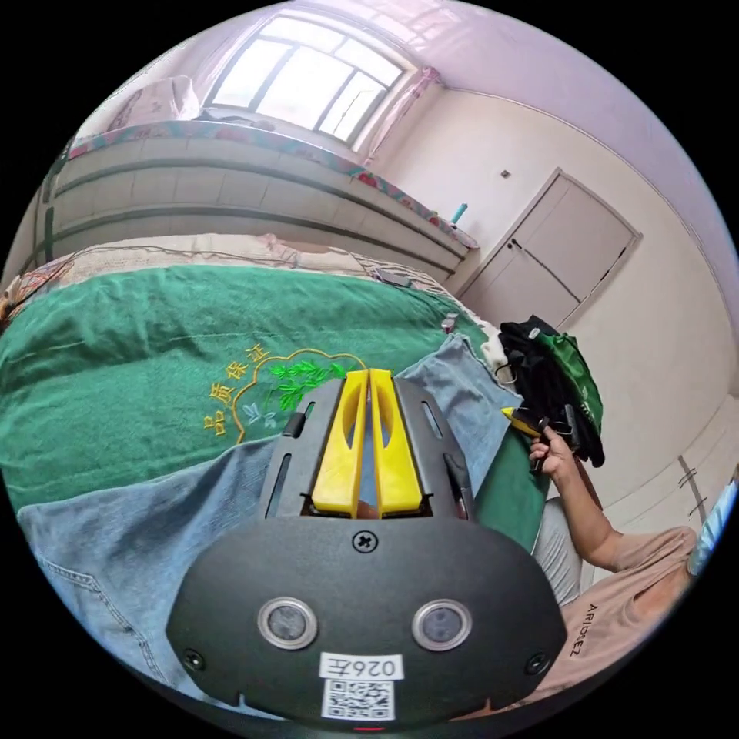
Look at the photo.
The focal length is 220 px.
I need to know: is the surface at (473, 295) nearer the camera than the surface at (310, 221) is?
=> No
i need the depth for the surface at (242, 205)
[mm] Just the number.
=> 806
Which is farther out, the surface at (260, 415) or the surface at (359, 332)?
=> surface at (359, 332)
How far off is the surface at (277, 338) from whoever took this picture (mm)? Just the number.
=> 328
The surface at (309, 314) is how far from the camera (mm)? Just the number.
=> 391
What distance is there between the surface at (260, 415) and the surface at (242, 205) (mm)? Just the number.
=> 1240
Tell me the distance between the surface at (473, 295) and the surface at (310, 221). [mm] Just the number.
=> 1983
